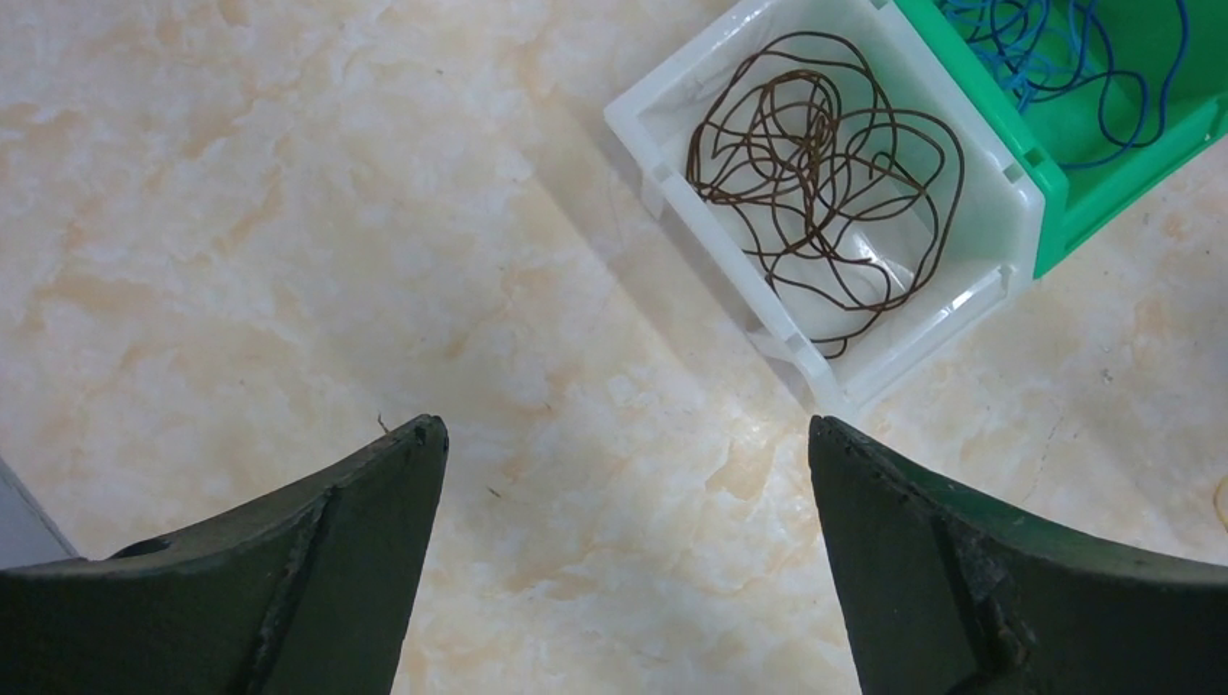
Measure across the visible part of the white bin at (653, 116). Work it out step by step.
Actual span ~ 11.9 cm
Edge pixels: (723, 269), (957, 87)
Apparent span = sqrt((957 - 723)**2 + (269 - 87)**2) = 296 px
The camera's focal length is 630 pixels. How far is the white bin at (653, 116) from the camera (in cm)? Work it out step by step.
Distance from the camera = focal length * actual span / apparent span = 630 * 11.9 / 296 = 25.3 cm
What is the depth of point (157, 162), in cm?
34.0
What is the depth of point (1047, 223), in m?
0.266
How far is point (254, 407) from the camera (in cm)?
34.5
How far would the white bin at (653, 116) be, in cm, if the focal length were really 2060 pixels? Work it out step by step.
Distance from the camera = focal length * actual span / apparent span = 2060 * 11.9 / 296 = 82.8 cm
